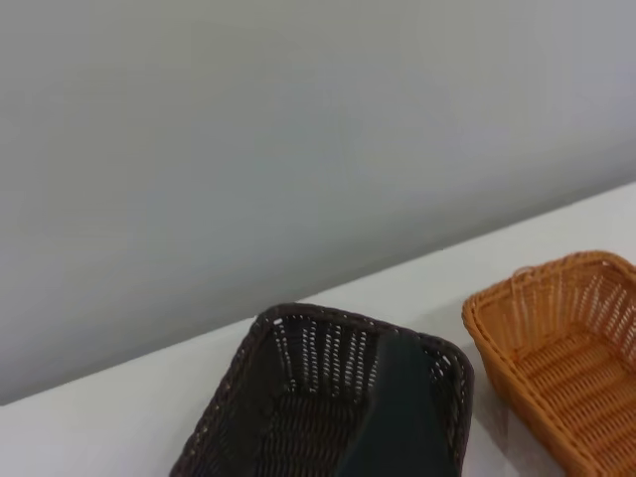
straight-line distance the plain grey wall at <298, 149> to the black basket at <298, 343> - 8.7 in
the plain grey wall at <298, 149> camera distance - 26.8 in
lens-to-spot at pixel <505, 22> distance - 27.7 in
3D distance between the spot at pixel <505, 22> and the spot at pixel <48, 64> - 19.2 in
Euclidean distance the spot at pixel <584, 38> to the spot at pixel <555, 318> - 14.4 in
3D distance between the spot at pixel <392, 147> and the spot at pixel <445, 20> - 6.1 in
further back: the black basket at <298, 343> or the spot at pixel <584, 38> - The spot at pixel <584, 38>
